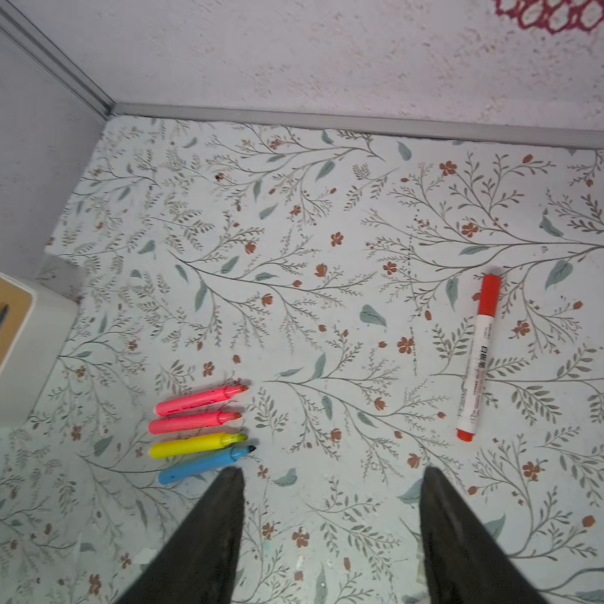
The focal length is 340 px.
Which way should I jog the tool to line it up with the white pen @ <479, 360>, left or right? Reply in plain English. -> Looks like right.
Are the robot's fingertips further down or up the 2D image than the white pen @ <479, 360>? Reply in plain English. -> The robot's fingertips are further down in the 2D image.
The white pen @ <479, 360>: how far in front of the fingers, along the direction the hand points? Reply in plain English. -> I'd say 7.3 in.
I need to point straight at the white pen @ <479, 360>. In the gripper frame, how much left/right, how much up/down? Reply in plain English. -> It's 5.4 in to the right and 4.0 in down.
